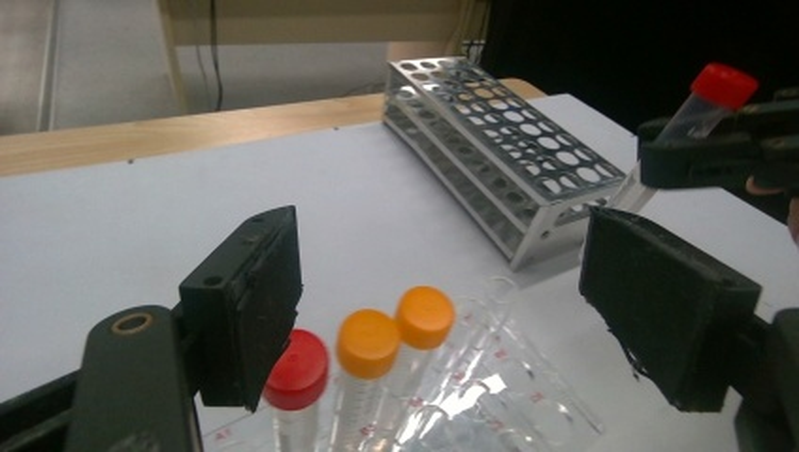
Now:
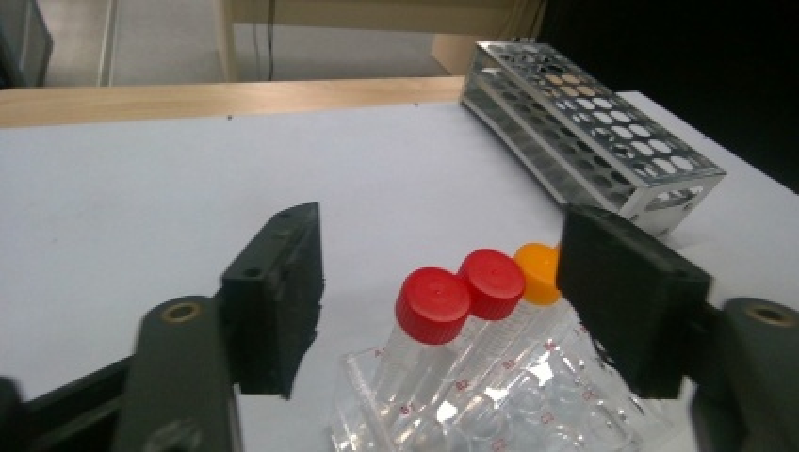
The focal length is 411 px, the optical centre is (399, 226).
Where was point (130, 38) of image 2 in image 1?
[73, 67]
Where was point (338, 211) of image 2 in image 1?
hidden
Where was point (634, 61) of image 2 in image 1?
[577, 57]
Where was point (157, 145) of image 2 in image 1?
[44, 202]
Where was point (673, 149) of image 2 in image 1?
[585, 160]
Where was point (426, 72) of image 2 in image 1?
[383, 79]
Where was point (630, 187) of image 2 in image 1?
[536, 205]
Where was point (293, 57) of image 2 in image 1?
[246, 74]
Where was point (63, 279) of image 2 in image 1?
out of view
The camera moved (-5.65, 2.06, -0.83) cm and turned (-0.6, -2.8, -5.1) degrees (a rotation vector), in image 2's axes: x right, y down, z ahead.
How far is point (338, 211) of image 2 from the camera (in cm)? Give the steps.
In image 1: hidden, so can't triangulate
Estimated depth ≈ 31.8 cm
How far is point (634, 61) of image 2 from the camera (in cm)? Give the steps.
In image 1: (577, 57)
Lens distortion: small
With the camera's turn undone = (577, 57) rotated by (0.6, 2.8, 5.1) degrees = (617, 66)
Parallax in x = 617 − 634 = -17 px
Pixels from centre = 617 − 399 = 218 px
Depth = (focal length × move right − pixels from centre × move ahead) ÷ parallax = (411 × (-5.65) − 218 × (-0.83)) ÷ (-17) = (-2322.15 − (-180.94)) ÷ (-17) = -2141.21 ÷ (-17) = 126.0 cm
